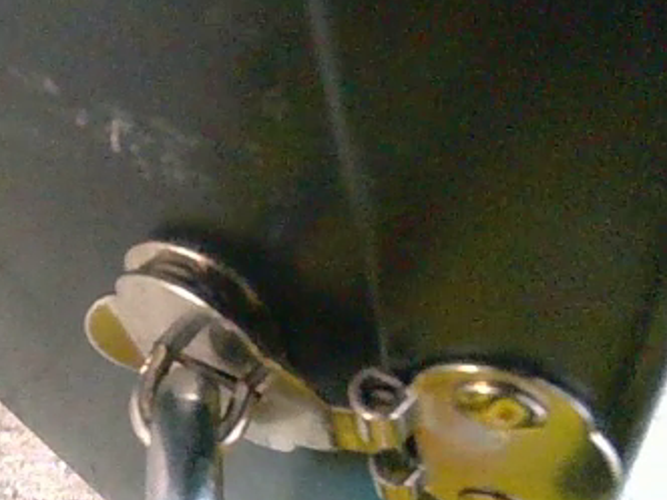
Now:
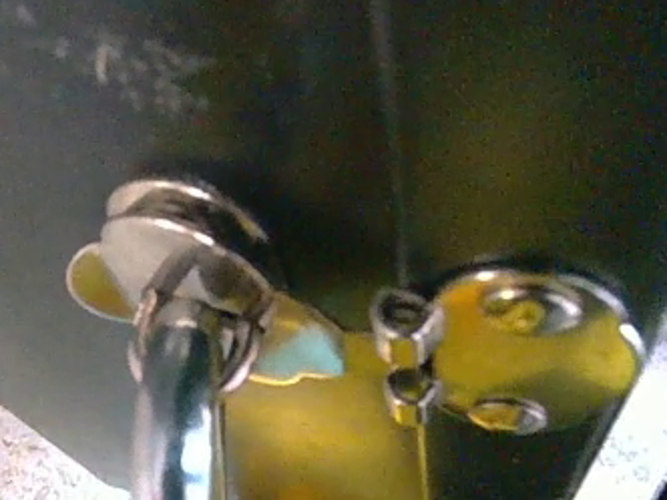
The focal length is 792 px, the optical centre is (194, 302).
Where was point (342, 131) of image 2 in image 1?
moved
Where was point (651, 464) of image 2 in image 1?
out of view
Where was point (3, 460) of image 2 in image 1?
out of view
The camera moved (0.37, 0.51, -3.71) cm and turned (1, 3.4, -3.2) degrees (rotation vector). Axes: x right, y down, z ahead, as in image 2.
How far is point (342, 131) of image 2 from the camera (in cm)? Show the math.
In image 1: it moved, so can't triangulate
Estimated depth ≈ 5.4 cm
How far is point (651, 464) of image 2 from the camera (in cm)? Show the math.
In image 1: out of view, so can't triangulate
Estimated depth ≈ 59.6 cm
